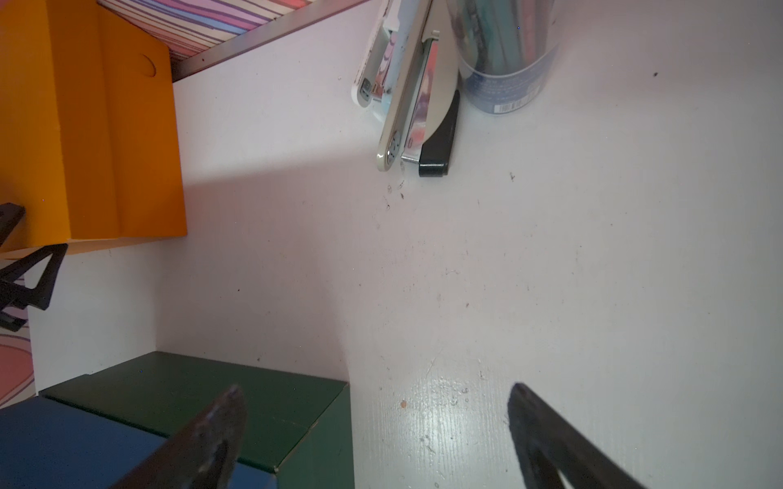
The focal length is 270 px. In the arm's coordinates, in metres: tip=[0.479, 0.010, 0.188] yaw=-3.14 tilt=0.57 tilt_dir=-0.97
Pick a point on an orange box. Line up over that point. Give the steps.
Orange box: pixel (91, 174)
Going straight down, the gripper lands at: (444, 301)
Error right in the image ≈ -0.367 m
Error up in the image ≈ 0.118 m
Image right, in the arm's axes = (cos(yaw), sin(yaw)) = (cos(-3.14), sin(-3.14)) = (-1.000, -0.002)
Image up, in the arm's axes = (-sin(yaw), cos(yaw)) = (0.002, -1.000)
Move = error right × image right + error up × image up = -0.367 × (-1.000, -0.002) + 0.118 × (0.002, -1.000) = (0.367, -0.117) m
New position = tip + move = (0.479, 0.010) + (0.367, -0.117) = (0.846, -0.107) m
Distance to move = √(0.367² + (-0.117)²) = 0.385 m
Already lined up (within 0.02 m)? 0.385 ≥ 0.02, so no
